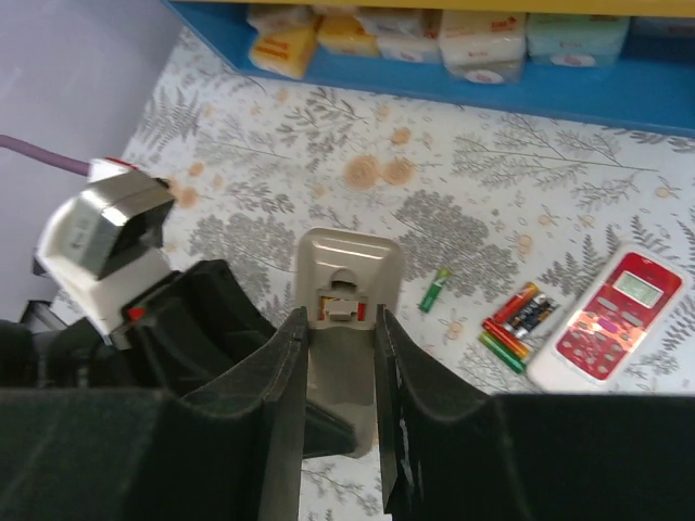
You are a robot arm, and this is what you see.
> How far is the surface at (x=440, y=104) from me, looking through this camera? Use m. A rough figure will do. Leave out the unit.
0.43
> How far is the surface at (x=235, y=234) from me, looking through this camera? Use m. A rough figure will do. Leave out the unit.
0.50
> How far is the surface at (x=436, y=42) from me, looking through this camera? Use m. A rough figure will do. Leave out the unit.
0.40
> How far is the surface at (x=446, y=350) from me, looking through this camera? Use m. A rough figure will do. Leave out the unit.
0.38
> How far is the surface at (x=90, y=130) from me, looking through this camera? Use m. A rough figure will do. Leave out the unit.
0.60
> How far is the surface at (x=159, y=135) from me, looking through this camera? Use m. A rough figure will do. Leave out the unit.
0.59
